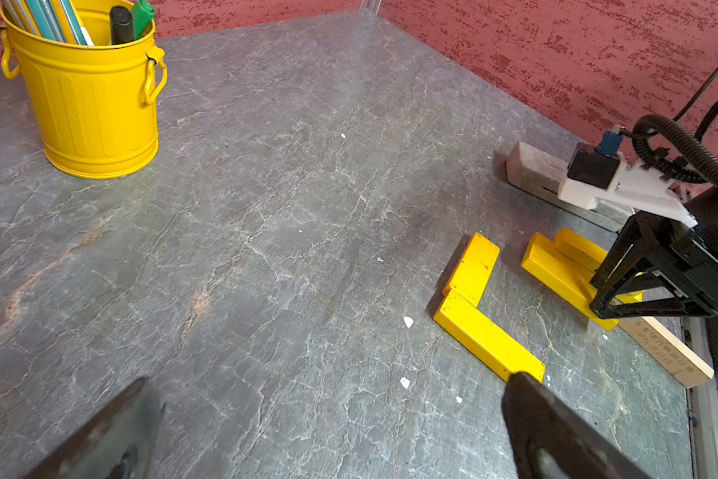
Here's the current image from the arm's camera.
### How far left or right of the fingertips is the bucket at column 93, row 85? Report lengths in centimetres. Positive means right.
-17.5

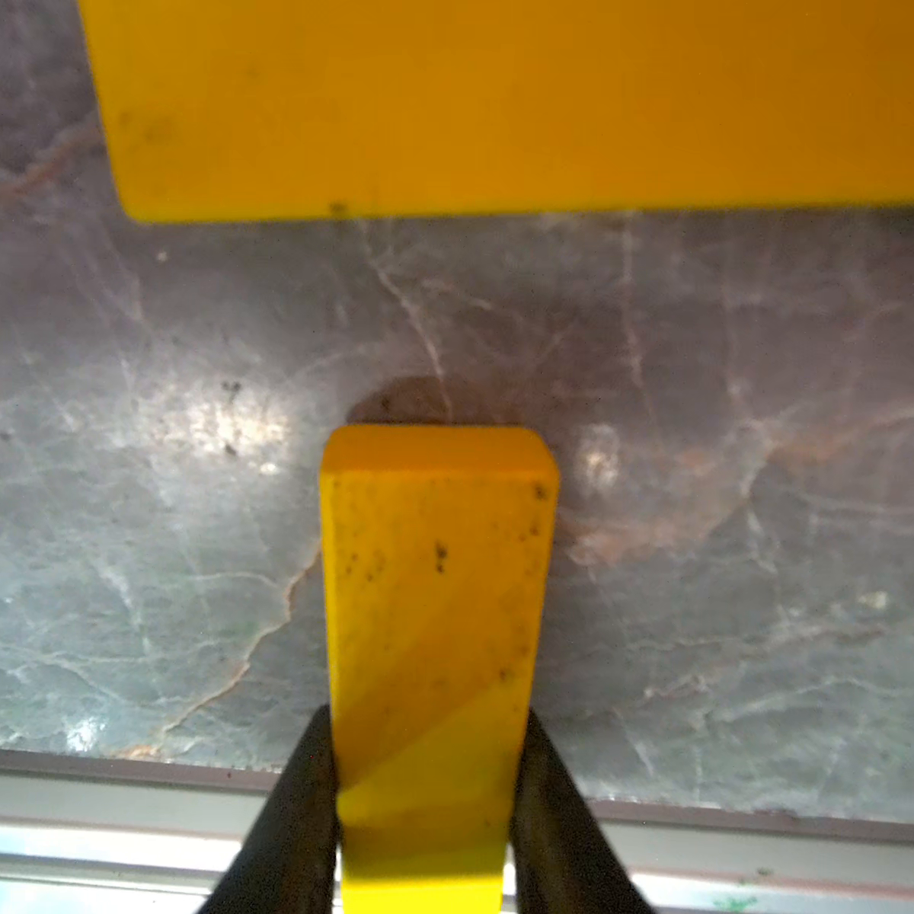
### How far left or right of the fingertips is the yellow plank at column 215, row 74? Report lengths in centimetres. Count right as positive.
-1.9

